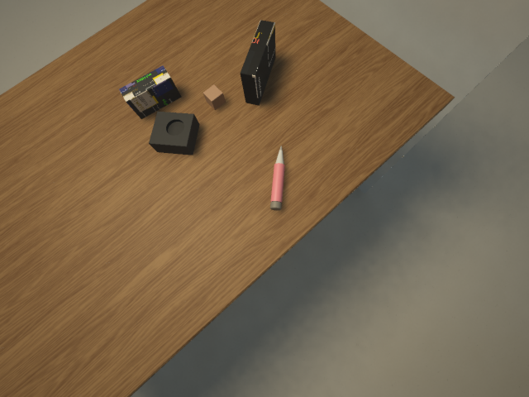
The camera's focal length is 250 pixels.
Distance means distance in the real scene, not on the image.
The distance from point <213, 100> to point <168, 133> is 99 mm.
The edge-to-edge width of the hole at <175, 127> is 31 mm.
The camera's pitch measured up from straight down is 17 degrees.
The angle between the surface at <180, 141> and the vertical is 89 degrees.
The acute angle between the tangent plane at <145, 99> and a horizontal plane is 90 degrees.
